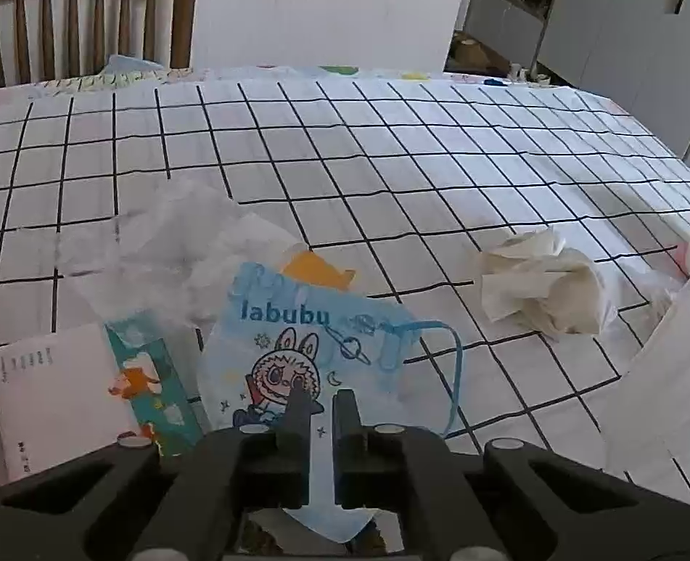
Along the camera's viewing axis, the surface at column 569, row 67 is 231.4 cm out.
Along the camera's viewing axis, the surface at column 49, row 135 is 36.8 cm out.
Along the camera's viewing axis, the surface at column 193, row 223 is 30.8 cm out.
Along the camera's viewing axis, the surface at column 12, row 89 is 41.8 cm out.
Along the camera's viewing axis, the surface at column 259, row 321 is 22.0 cm out.
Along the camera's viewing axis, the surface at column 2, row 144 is 35.1 cm out.
